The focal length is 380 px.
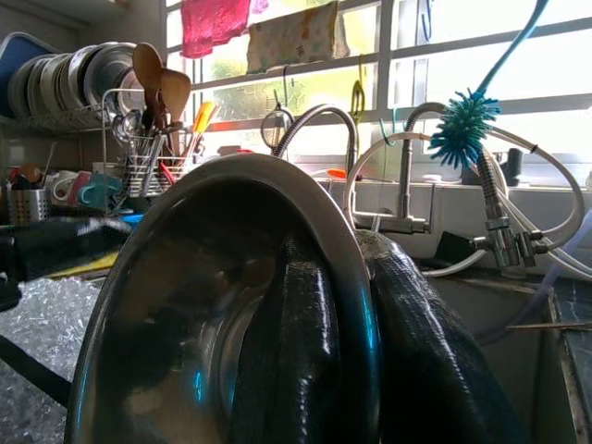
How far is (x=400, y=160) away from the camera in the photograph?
0.647m

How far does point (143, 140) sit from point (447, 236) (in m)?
0.644

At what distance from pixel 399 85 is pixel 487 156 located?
312mm

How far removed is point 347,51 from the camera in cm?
71.7

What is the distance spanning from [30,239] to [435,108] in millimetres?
511

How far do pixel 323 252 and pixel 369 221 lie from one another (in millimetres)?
563

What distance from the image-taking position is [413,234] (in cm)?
61.5

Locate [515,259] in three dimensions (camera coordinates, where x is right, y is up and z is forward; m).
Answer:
(0.240, -0.047, 0.400)

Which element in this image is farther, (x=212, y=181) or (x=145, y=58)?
(x=145, y=58)

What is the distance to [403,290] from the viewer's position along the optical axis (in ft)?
0.218

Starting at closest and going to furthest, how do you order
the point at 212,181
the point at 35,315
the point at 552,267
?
the point at 212,181 → the point at 35,315 → the point at 552,267

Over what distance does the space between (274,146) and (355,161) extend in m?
0.206

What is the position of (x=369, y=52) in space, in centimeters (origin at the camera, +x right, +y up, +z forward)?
(13.9, 30.6, 69.0)

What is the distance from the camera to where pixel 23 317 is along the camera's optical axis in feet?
0.933

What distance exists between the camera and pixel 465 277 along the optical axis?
0.542 m

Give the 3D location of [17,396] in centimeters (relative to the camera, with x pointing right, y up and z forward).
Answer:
(-16.5, -10.7, 22.0)

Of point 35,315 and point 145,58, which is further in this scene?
point 145,58

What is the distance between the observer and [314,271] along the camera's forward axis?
0.235 feet

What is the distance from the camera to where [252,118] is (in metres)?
0.858

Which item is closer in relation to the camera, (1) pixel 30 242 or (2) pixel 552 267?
(1) pixel 30 242

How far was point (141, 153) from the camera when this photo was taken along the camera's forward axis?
80.4 cm

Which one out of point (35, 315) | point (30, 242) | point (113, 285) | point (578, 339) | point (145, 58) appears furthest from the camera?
point (145, 58)

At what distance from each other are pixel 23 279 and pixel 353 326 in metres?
0.221
